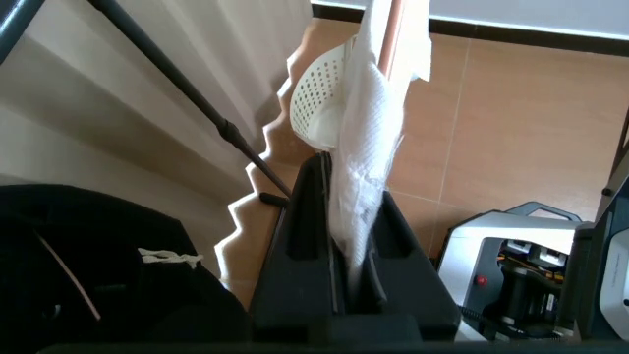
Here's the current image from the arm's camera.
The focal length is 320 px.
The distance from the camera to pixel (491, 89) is 141.9cm.
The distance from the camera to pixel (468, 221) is 103.1cm.
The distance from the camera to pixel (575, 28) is 136.4cm.
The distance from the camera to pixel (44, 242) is 39.6cm.
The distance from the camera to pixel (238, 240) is 142.7cm.
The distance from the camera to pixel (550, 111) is 134.2cm.
